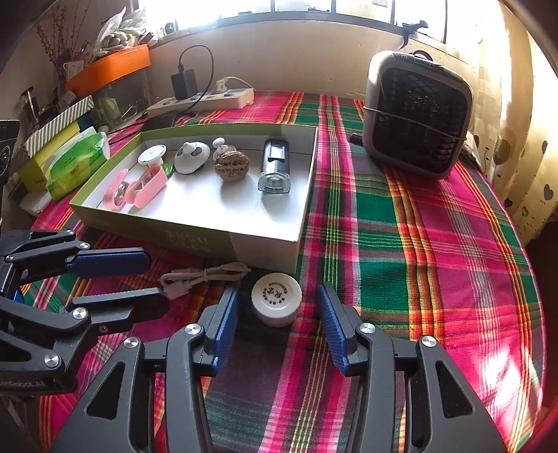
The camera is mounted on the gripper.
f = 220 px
Tell me the distance from the viewpoint to the shallow green-and-white box @ [264, 240]. Use inches. Roughly is fine.
Answer:
4
Estimate the depth separation of the white power strip @ [205, 100] relative to the walnut @ [232, 165]. Use inches. Roughly is fine.
Answer:
6
How far is the black bike light @ [275, 165] from where the picture was taken (inches)? Roughly is fine.
Answer:
7
I need to know if the small white round jar @ [277, 300] is closer than 10 in to the camera. Return a boolean.
Answer:
true
Which of the spot at pixel [118, 220] and the spot at pixel [108, 174] is at the front, depth-wise?
Answer:
spot at pixel [118, 220]
Tell me how far it is between the grey mini heater @ [416, 112] and the walnut @ [232, 165]. Use inches. Roughly is fine.
Answer:
7
Between the spot at pixel [416, 75] and the grey mini heater @ [416, 112], which is nearer the lens?
Answer:
spot at pixel [416, 75]
Compute the depth of the spot at pixel [369, 213] in camera coordinates. Use inches. Roughly is fine.
Answer:
7
